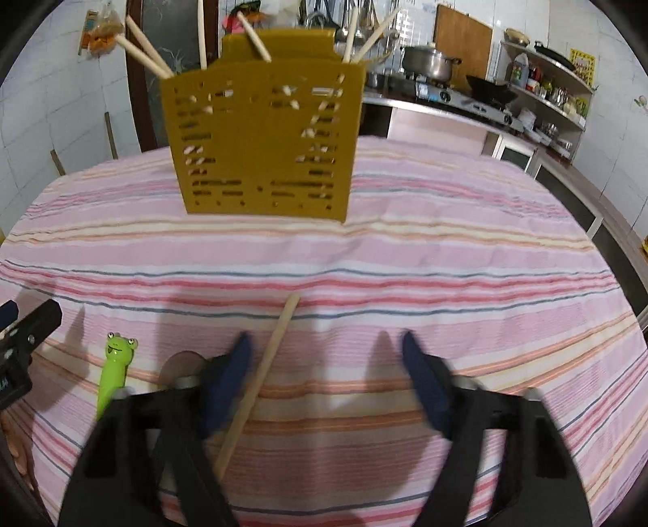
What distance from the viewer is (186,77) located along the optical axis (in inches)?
4.63

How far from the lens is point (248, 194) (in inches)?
7.66

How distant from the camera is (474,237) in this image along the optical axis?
0.660 feet

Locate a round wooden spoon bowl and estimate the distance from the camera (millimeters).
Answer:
(182, 365), 107 millimeters

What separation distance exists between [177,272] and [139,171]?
235 millimetres

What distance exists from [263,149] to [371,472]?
0.209 meters

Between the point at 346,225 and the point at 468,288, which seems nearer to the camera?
the point at 468,288

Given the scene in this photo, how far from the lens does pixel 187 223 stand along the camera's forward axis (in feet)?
0.639

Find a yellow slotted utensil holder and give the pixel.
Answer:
(265,138)

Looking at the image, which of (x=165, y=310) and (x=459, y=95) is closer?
(x=165, y=310)

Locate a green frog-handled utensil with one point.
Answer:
[114, 369]

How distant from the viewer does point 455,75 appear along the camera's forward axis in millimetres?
1031

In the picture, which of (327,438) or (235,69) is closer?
(327,438)

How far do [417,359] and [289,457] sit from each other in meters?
0.074

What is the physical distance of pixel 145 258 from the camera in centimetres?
16.4

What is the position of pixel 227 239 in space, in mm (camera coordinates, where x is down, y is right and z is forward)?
(-20, -75, 181)

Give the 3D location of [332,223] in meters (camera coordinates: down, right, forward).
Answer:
(-0.034, 0.006, 0.204)

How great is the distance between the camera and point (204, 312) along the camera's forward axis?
0.452ft

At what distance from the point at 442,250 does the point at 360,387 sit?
0.417 feet

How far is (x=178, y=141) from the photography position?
156mm

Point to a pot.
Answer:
[429,61]
